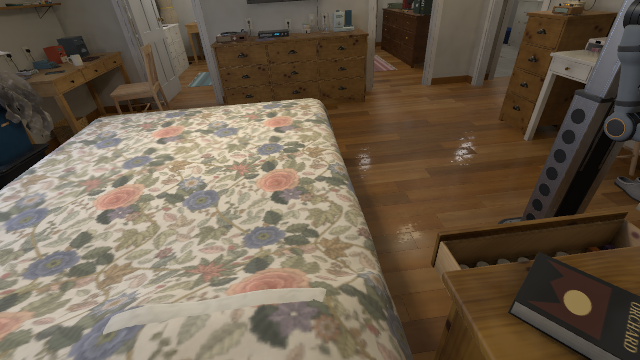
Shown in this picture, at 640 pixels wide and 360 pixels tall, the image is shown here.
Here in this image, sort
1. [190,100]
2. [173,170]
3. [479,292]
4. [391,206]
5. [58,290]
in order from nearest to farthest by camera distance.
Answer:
[479,292]
[58,290]
[173,170]
[391,206]
[190,100]

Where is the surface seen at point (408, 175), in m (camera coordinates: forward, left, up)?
(2.392, -0.717, 0.036)

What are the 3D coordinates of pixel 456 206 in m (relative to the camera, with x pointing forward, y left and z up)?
(2.041, -0.943, -0.183)

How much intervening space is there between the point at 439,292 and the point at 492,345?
1074 mm

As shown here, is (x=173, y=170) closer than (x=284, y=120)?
Yes

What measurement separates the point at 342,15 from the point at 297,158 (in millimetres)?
2889

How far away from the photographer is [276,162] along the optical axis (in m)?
1.314

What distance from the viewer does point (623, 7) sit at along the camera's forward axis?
0.952 metres

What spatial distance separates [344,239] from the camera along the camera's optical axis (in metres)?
0.899

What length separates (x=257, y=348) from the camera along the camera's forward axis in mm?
480

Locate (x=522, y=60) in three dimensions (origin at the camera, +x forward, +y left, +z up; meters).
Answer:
(2.787, -1.910, 1.127)

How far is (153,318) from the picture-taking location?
0.546 meters

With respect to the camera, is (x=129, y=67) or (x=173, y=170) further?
(x=129, y=67)

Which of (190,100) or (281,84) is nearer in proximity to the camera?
(281,84)

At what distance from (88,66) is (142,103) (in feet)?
3.304

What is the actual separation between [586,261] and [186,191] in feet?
4.016

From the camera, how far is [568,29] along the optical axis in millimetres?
2345

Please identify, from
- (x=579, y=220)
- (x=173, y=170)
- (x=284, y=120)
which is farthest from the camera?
(x=284, y=120)

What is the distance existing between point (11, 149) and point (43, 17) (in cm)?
212.7

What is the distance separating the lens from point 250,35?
3.728 m

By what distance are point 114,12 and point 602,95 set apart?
4461 millimetres

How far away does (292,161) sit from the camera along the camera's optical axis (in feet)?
4.311

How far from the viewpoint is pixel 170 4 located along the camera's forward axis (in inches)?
231.52
